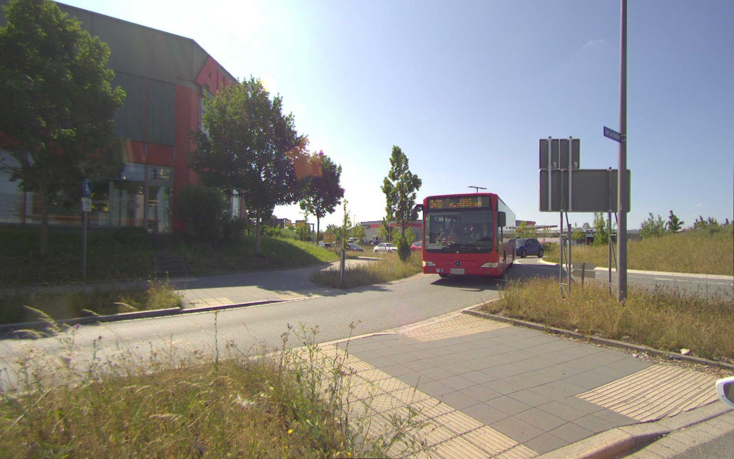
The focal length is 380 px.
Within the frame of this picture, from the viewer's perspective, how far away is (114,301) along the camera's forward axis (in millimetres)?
8294

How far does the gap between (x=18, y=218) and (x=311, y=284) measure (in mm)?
16166

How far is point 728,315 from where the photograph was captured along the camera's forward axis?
5.53 m

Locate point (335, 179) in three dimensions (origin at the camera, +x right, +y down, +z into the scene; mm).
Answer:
(-2843, -4299, 31650)

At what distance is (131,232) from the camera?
17271mm

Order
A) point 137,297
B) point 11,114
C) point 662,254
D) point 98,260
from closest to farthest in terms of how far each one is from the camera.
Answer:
point 137,297 → point 11,114 → point 98,260 → point 662,254

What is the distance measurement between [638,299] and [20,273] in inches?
656

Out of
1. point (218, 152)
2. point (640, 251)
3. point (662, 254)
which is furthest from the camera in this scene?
point (640, 251)

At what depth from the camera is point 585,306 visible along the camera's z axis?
233 inches

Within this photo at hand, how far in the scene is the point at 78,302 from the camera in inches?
293

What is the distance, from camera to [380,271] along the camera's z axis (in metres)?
14.0

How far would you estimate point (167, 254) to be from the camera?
14604 mm

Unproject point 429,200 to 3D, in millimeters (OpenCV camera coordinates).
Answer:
(2077, -1060, 13109)

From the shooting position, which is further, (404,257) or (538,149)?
(404,257)

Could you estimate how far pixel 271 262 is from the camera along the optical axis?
17.1 metres

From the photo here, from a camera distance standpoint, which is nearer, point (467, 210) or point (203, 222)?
point (467, 210)

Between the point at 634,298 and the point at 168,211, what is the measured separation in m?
21.7

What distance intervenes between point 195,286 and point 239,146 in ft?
25.3

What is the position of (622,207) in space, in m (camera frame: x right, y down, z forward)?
(4.45, -0.42, 6.63)

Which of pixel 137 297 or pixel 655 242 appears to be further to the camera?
pixel 655 242

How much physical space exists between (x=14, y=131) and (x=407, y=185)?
1508 cm

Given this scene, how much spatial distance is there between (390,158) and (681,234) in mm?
15618

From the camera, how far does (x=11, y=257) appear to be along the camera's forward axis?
12.6m
